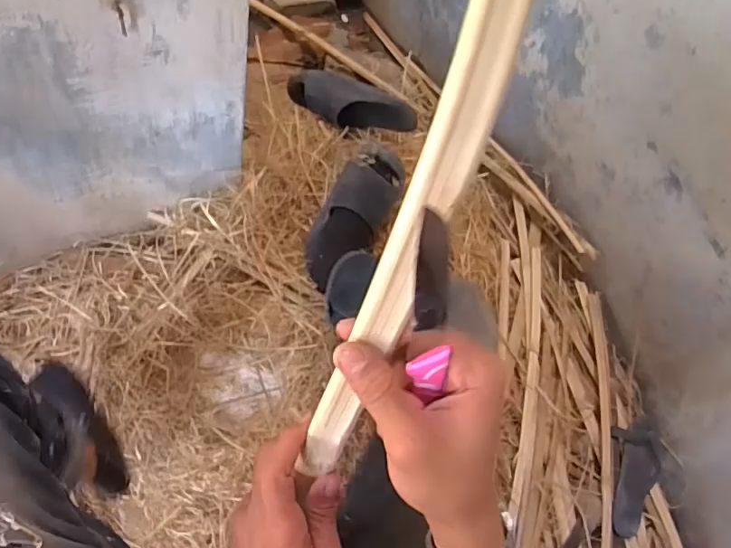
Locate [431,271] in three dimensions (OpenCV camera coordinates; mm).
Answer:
(30, -1, 254)

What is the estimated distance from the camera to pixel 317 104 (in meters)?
1.127

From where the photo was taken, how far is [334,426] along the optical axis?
0.332 meters

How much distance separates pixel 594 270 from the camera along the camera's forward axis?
44.34 inches

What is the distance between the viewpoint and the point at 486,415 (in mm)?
287

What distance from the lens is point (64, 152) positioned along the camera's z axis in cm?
77.0

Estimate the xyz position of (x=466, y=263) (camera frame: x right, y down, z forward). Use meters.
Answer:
(0.195, -0.022, 1.066)

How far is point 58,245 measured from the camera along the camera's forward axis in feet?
3.012

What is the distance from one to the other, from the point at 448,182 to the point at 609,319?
3.345 feet

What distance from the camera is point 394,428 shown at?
27.9 cm

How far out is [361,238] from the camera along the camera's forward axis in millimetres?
1095

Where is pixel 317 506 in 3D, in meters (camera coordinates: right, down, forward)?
(-0.026, 0.154, 0.353)

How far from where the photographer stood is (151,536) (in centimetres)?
74.7
